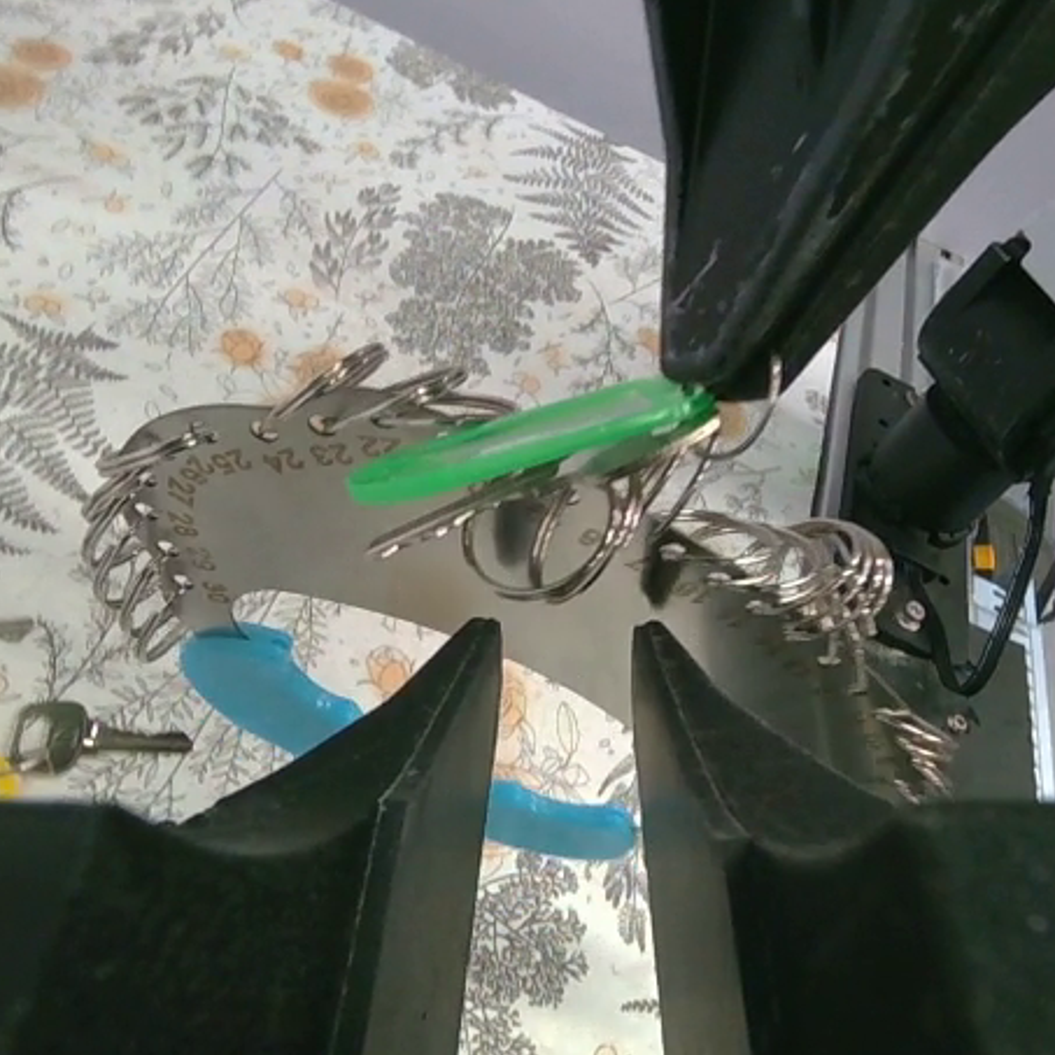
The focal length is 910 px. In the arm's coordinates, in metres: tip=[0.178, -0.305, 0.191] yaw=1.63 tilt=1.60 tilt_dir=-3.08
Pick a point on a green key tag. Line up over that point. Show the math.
Green key tag: at (653, 406)
Spot straight below the gripper: (559, 635)
Gap right in the image ≈ -0.005 m, ignoring height (the point only appears right of the landing spot because of the viewpoint)
Gap up in the image ≈ -0.001 m
Image right, in the arm's axes = (cos(yaw), sin(yaw)) = (cos(1.63), sin(1.63)) = (-0.059, 0.998)
Image up, in the arm's axes = (-sin(yaw), cos(yaw)) = (-0.998, -0.059)
Move = gap right × image right + gap up × image up = -0.005 × (-0.059, 0.998) + (-0.001) × (-0.998, -0.059) = (0.001, -0.005) m
Target = tip + move = (0.178, -0.305) + (0.001, -0.005) = (0.179, -0.310) m
Length of the move = √(0.001² + (-0.005)²) = 0.005 m
Lined up already (within 0.02 m)? 0.005 < 0.02, so yes
